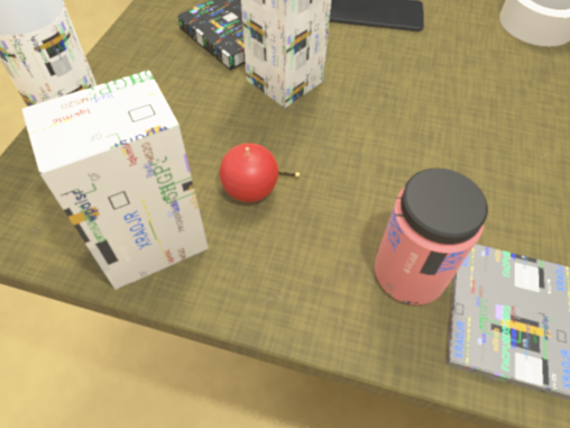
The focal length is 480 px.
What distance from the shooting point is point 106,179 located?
33.4cm

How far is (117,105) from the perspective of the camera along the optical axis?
33.6cm

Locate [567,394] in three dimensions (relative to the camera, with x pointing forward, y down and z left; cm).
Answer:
(39.5, 14.6, -23.0)

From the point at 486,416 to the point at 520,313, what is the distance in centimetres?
9.4

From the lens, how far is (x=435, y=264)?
373 mm

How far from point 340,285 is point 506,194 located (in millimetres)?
218

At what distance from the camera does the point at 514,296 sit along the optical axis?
43.9 cm

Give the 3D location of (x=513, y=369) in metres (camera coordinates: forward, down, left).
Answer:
(0.404, 0.128, -0.191)

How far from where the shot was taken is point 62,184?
31.9cm

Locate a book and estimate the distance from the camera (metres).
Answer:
[559, 334], 0.420 metres

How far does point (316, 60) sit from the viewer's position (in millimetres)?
567

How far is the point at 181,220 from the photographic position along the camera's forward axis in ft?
1.366

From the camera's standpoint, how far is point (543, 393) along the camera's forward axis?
0.406 metres

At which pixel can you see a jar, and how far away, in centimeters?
[430,235], 34.9 centimeters

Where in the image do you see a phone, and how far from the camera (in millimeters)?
(377,11), 684 millimeters
